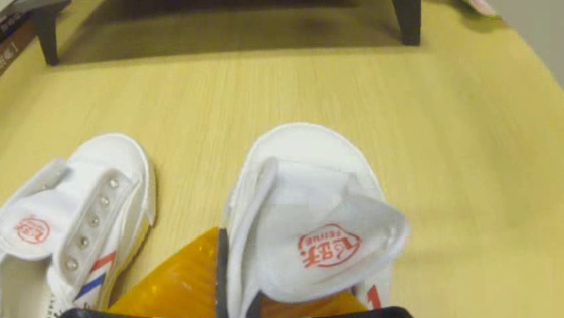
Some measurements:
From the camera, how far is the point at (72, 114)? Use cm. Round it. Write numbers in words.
twenty-nine centimetres
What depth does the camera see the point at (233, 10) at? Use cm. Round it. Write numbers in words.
thirty-eight centimetres
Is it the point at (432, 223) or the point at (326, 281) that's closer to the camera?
the point at (326, 281)
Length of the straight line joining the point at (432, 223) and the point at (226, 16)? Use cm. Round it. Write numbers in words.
thirty-six centimetres
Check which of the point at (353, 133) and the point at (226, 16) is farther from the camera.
the point at (226, 16)
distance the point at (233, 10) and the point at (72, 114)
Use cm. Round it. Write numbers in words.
twenty-six centimetres
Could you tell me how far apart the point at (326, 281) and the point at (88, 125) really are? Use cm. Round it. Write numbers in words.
twenty-eight centimetres
